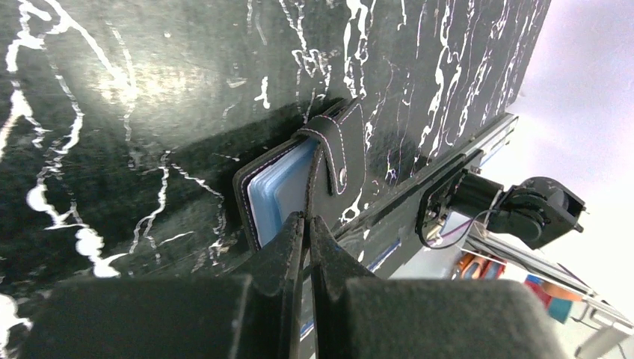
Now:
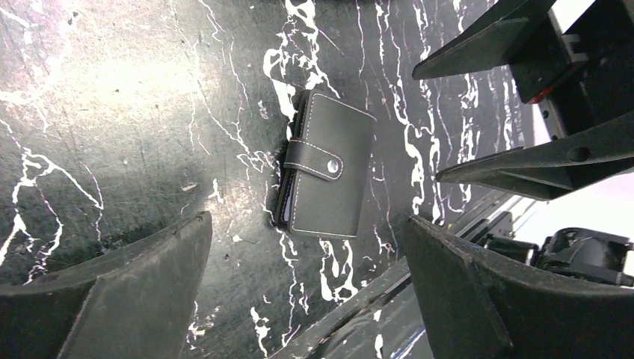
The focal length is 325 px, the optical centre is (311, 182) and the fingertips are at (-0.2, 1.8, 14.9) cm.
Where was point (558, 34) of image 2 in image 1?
out of view
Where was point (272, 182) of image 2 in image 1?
[319, 90]
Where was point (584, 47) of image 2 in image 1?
out of view
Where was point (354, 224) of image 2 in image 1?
[375, 149]
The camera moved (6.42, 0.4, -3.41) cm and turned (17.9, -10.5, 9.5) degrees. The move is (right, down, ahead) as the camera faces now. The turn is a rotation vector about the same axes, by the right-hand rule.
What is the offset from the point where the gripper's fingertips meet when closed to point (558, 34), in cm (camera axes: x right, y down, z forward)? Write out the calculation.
Same point in image 1: out of view, so can't triangulate
Depth by eye ≈ 20.7 cm
Right of the camera ≈ 16.0 cm
Down from the camera ≈ -9.6 cm
Offset = (right, down, depth) − fingertips = (16.0, -9.6, 20.7) − (-0.2, 1.8, 14.9) = (16.2, -11.4, 5.8) cm
Would closing now pinch that exact spot? no
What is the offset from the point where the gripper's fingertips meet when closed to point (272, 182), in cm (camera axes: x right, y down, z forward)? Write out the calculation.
Same point in image 1: (319, 90)
Lens distortion: small
With the camera's turn undone = (319, 90) rotated by (-17.9, 10.5, -9.5) degrees = (371, 188)
Disparity in x = 371 − 272 = 99 px
Pixels from centre = 371 − 311 = 60 px
Depth = (focal length × move right − pixels from centre × move ahead) ÷ disparity = (325 × 6.42 − 60 × (-3.41)) ÷ 99 = (2086.5 − (-204.6)) ÷ 99 = 2291.1 ÷ 99 = 23.1 cm
Right of the camera = (x − centre x) × depth ÷ focal length = (272 − 311) × 23.1 ÷ 325 = -2.8 cm
Down from the camera = (y − centre y) × depth ÷ focal length = (182 − 182) × 23.1 ÷ 325 = 0.0 cm
Offset = (right, down, depth) − fingertips = (-2.8, 0.0, 23.1) − (-0.2, 1.8, 14.9) = (-2.6, -1.8, 8.2) cm
Would closing now pinch that exact spot? no
